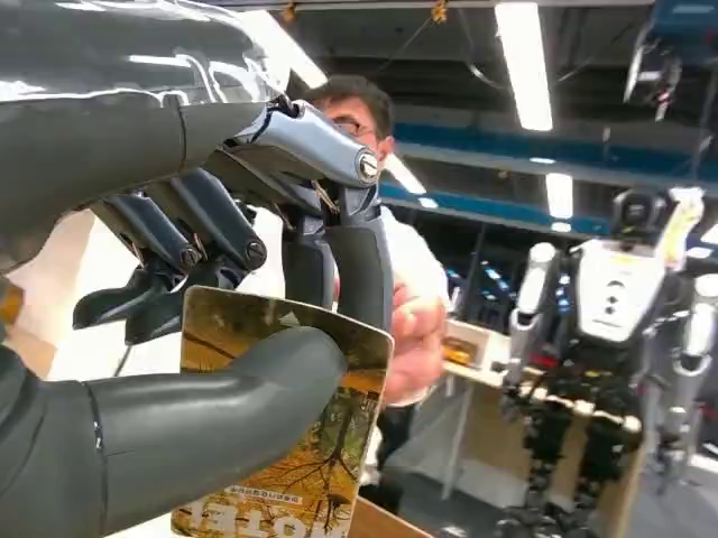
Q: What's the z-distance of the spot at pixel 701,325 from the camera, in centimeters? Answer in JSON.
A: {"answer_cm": 152.8}
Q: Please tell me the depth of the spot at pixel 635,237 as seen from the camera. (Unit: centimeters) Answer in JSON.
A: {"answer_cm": 169.7}
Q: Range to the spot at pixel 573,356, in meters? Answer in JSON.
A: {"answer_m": 1.688}
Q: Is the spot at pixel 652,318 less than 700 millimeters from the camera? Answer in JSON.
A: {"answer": false}
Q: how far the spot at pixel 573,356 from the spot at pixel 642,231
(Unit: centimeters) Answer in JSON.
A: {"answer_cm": 47.9}
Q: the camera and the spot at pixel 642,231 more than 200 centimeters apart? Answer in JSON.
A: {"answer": false}
